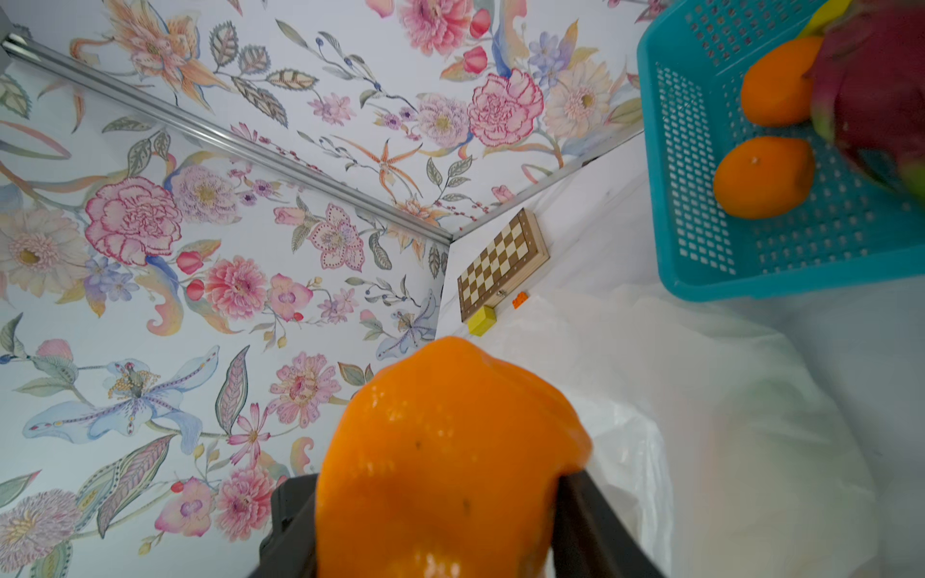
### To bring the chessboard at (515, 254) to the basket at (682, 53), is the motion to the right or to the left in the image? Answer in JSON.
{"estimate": "right"}

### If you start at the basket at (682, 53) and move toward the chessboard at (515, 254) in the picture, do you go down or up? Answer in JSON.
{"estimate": "down"}

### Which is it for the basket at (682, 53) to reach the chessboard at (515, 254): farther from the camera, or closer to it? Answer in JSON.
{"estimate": "farther"}

